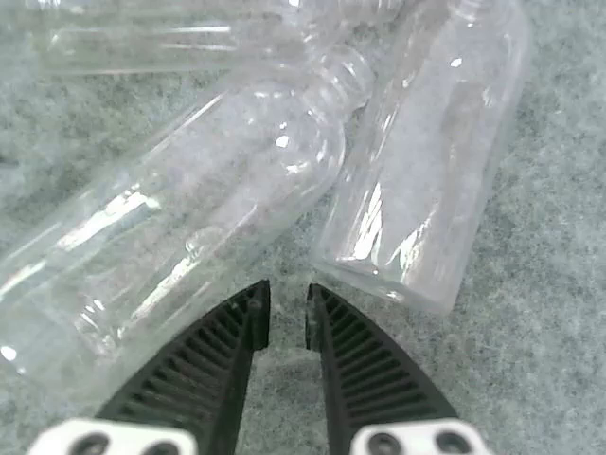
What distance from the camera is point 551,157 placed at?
15.5 cm

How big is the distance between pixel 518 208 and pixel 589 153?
0.118 ft

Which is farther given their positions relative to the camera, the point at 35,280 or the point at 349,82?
the point at 349,82

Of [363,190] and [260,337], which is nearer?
[260,337]

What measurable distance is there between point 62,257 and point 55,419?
4.7 cm

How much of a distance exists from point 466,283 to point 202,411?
0.10 metres

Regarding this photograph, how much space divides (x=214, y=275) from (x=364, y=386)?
63mm

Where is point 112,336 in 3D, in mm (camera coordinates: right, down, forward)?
(-59, 32, 127)

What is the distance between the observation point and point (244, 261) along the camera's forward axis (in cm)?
13.5

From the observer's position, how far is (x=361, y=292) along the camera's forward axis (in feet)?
0.46

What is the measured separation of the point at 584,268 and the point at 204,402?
140 millimetres

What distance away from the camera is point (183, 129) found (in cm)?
13.7

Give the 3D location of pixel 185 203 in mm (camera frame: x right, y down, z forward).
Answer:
(-40, -8, 134)

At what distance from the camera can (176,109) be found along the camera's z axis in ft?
0.45

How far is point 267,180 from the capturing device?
0.14 m

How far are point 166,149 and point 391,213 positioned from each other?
2.99 inches

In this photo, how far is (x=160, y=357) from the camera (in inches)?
3.76

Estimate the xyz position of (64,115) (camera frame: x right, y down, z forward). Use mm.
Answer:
(-77, -35, 133)

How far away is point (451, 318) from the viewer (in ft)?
0.47

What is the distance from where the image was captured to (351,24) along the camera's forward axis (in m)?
0.15

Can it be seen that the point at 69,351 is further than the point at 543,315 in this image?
No
